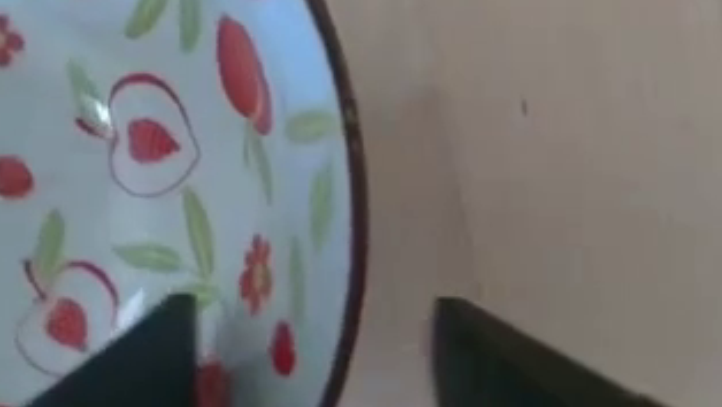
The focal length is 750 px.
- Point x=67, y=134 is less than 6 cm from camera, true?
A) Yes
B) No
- B
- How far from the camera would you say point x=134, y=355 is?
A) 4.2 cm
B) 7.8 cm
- B
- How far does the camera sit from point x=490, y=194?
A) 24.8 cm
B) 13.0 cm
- B
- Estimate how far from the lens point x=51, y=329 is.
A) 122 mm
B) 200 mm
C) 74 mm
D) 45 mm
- A
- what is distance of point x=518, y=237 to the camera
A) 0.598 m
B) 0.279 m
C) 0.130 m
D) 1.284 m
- C
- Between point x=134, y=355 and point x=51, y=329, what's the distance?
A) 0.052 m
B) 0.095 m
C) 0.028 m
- A
